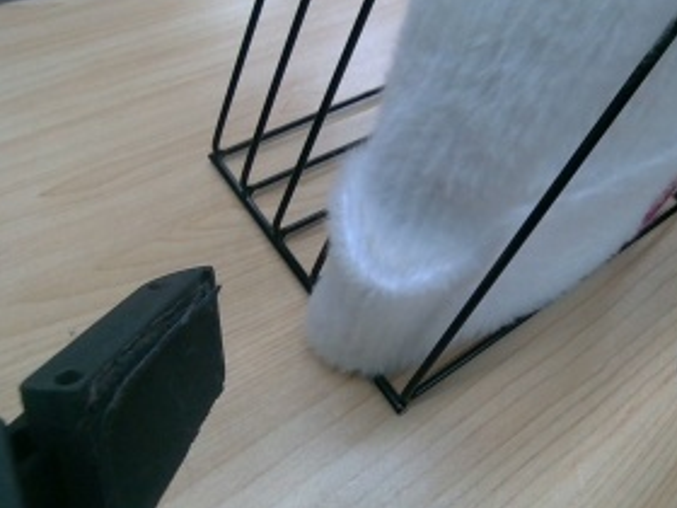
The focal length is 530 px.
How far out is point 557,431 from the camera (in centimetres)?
18.8

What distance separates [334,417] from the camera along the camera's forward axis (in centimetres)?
19.5

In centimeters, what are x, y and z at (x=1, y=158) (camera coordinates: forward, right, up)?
(27.6, -16.5, 4.7)

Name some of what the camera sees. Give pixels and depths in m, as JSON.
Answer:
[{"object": "hat", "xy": [508, 127], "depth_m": 0.124}]

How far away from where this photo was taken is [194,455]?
188 millimetres

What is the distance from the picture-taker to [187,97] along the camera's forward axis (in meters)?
0.305

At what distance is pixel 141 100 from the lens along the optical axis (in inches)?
11.93

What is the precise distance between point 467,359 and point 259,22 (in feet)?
0.870

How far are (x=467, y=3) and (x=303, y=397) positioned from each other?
14.5cm

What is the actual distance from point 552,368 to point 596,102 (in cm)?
11.8

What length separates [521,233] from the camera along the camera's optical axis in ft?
0.480

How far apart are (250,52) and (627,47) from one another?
262 mm

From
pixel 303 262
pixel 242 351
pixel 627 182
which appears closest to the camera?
pixel 627 182

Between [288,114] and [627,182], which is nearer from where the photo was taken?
[627,182]

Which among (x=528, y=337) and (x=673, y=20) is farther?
(x=528, y=337)

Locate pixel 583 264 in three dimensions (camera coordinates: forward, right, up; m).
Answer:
(0.208, 0.102, -0.004)

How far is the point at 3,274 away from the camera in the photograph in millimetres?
234

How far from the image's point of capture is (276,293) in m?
0.227
